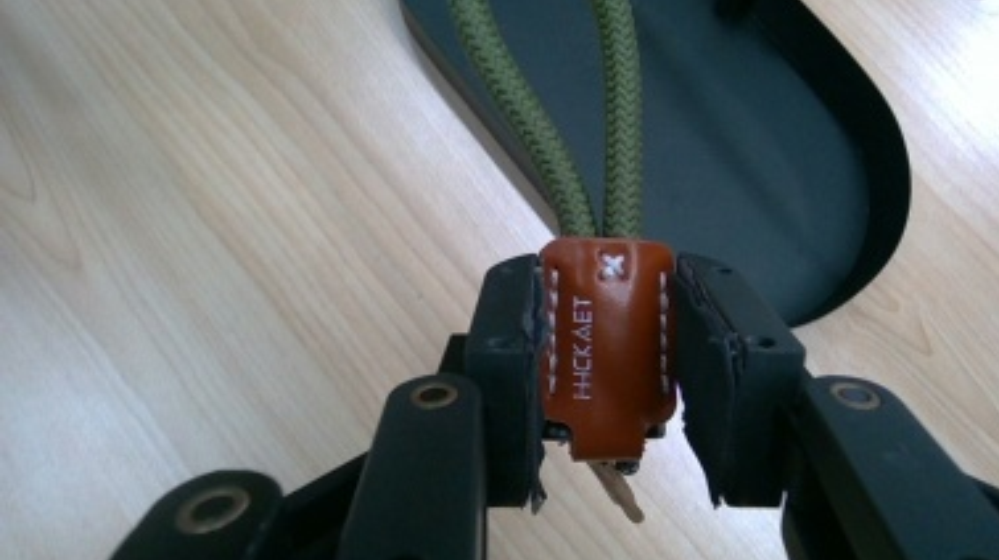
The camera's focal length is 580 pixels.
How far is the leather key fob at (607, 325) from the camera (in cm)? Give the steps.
True size ≈ 3.7 cm
Edge pixels: (607, 239), (607, 460)
Apparent size = 460 - 239 = 221 px
Distance = focal length × true size / apparent size = 580 × 3.7 / 221 = 9.7 cm
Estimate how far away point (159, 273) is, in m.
0.256
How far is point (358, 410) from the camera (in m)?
0.250
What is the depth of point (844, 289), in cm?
26.4
